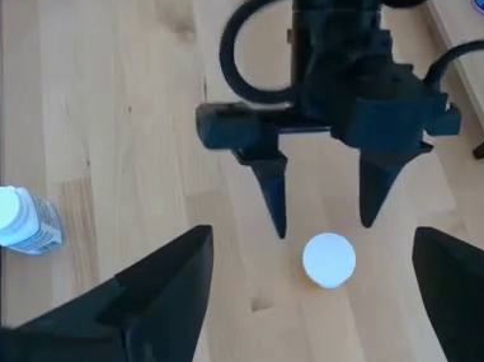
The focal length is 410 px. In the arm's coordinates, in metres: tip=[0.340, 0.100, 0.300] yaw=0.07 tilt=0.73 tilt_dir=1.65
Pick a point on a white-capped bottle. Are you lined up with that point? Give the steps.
White-capped bottle: at (328, 261)
Where the gripper would land if lowered vertically: (286, 314)
Offset right in the image ≈ 0.036 m
Offset up in the image ≈ 0.042 m
Image right, in the arm's axes = (cos(yaw), sin(yaw)) = (cos(0.07), sin(0.07)) = (0.998, 0.070)
Image up, in the arm's axes = (-sin(yaw), cos(yaw)) = (-0.070, 0.998)
Move = offset right · image right + offset up · image up = 0.036 · (0.998, 0.070) + 0.042 · (-0.070, 0.998) = (0.033, 0.044) m
New position = tip + move = (0.340, 0.100) + (0.033, 0.044) = (0.373, 0.144) m
Distance to move = √(0.033² + 0.044²) = 0.055 m
Lined up (within 0.02 m)? 0.055 ≥ 0.02, so no
